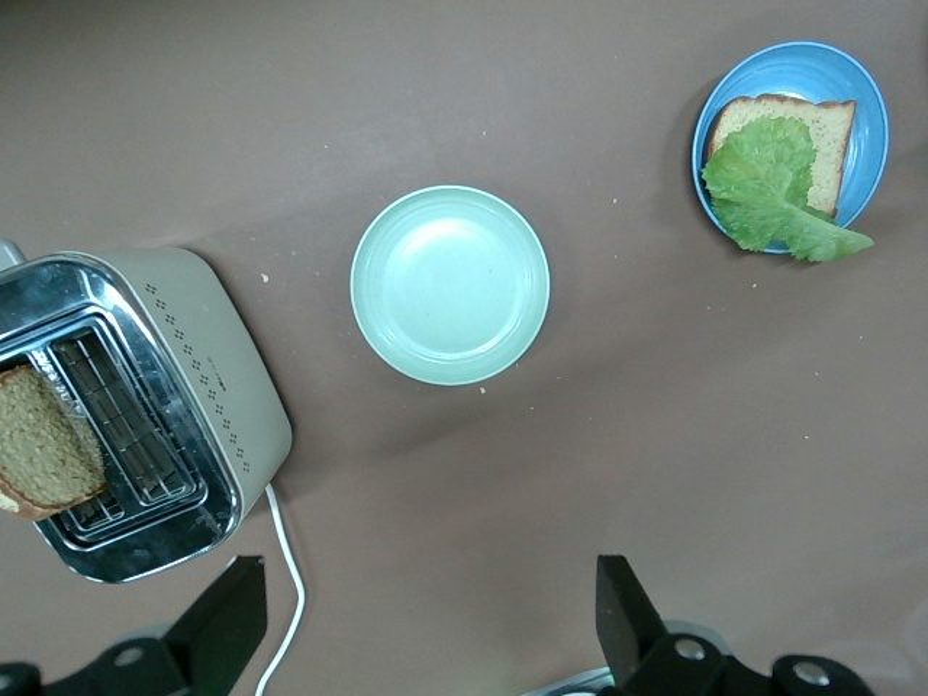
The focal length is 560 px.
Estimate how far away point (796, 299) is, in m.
0.607
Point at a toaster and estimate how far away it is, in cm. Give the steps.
Position in the image: (137, 334)
Edges: (112, 253), (182, 561)
Size in the image = sqrt((182 - 112)^2 + (561 - 253)^2) = 316 px
True size: about 24.1 cm
Depth = focal length * true size / size in the image = 560 * 24.1 / 316 = 42.7 cm
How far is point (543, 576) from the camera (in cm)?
66.1
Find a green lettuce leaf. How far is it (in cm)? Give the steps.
Position in the image: (759, 174)
Edges: (739, 132), (812, 260)
Size in the image = sqrt((812 - 739)^2 + (260 - 132)^2) = 147 px
True size: about 14.5 cm
Depth = focal length * true size / size in the image = 560 * 14.5 / 147 = 55.2 cm
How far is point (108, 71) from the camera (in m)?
0.524
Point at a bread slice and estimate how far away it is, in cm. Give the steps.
Position in the image: (50, 450)
Edges: (52, 389), (52, 514)
Size in the image = 514 - 389 = 125 px
True size: about 9.4 cm
Depth = focal length * true size / size in the image = 560 * 9.4 / 125 = 42.1 cm
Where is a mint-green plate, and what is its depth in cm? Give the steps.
Position in the image: (450, 268)
Edges: (450, 186), (450, 384)
Size in the image = 384 - 186 = 198 px
True size: about 20.0 cm
Depth = focal length * true size / size in the image = 560 * 20.0 / 198 = 56.6 cm
